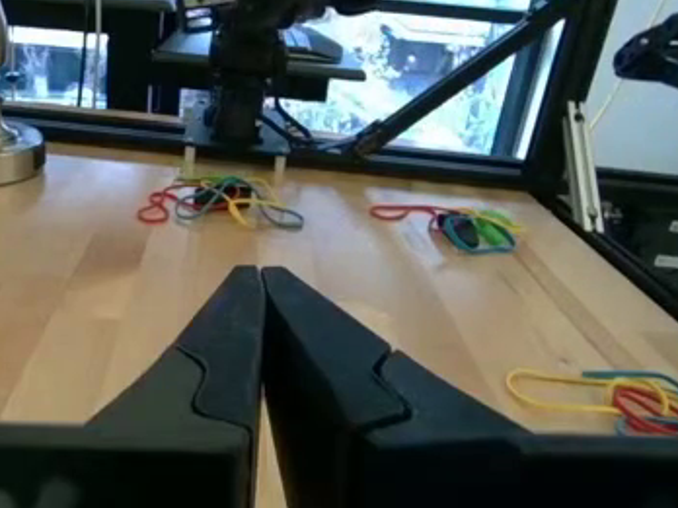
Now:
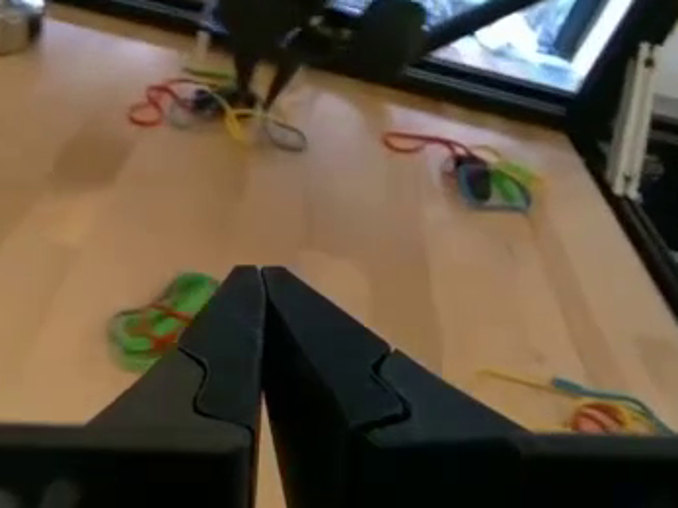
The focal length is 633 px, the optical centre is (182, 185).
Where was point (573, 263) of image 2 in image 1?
[568, 286]
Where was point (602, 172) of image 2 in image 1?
[569, 217]
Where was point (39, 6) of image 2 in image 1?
[40, 141]
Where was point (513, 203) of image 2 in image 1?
[500, 245]
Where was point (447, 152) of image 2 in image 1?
[429, 216]
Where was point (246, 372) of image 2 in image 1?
on the gripper
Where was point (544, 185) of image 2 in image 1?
[522, 230]
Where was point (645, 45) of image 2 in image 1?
[572, 103]
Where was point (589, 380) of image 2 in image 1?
[615, 372]
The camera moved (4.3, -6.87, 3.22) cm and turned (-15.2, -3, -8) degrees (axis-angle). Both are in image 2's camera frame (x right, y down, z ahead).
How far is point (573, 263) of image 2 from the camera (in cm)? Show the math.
Same point in image 1: (568, 286)
Lens distortion: small
Corrected for the turn = (568, 286) rotated by (15.2, 3, 8) degrees = (601, 174)
Parallax in y = 174 - 263 = -89 px
Pixels from centre = 174 - 185 = -11 px
Depth = (focal length * move down - pixels from centre * move ahead) / parallax = (633 * (-6.87) - (-11) * 3.22) / (-89) = (-4348.71 - (-35.42)) / (-89) = -4313.29 / (-89) = 48.5 cm
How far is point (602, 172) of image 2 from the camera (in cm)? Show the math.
Same point in image 1: (569, 217)
Lens distortion: small
Corrected for the turn = (569, 217) rotated by (15.2, 3, 8) degrees = (624, 105)
Parallax in y = 105 - 172 = -67 px
Pixels from centre = 105 - 185 = -80 px
Depth = (focal length * move down - pixels from centre * move ahead) / parallax = (633 * (-6.87) - (-80) * 3.22) / (-67) = (-4348.71 - (-257.6)) / (-67) = -4091.11 / (-67) = 61.1 cm
